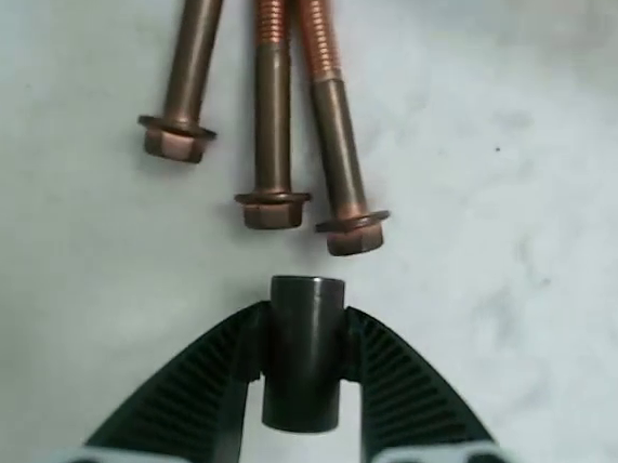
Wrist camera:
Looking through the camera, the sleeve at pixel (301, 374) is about 114 mm away.
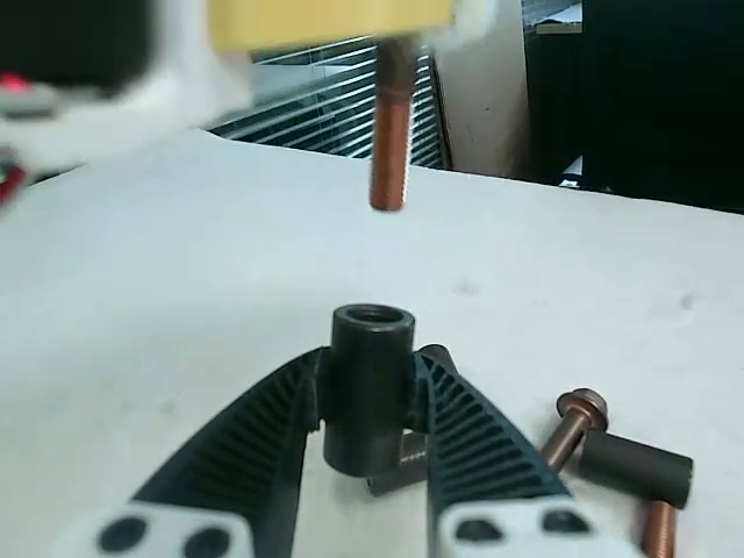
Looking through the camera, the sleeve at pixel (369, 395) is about 118 mm away.
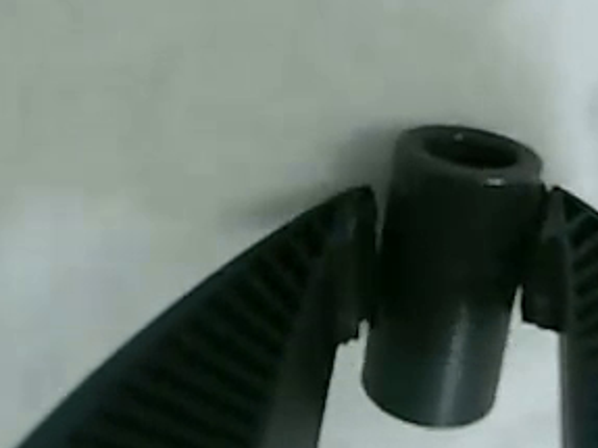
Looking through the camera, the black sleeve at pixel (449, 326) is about 116 mm away.
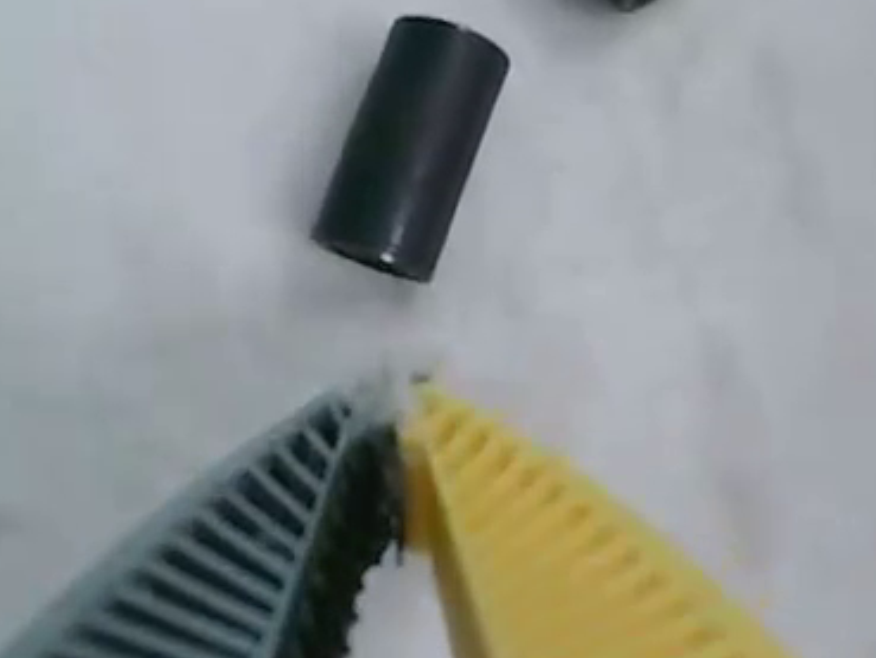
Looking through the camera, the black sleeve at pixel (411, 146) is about 144 mm away.
